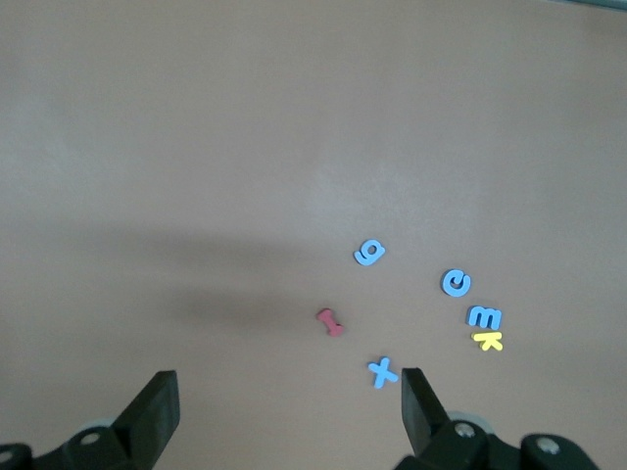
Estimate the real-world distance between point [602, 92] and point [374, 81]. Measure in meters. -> 0.272
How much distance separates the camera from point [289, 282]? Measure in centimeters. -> 45.1
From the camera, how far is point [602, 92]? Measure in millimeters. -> 448
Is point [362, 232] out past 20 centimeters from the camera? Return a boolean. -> true
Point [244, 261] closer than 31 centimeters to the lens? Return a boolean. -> false
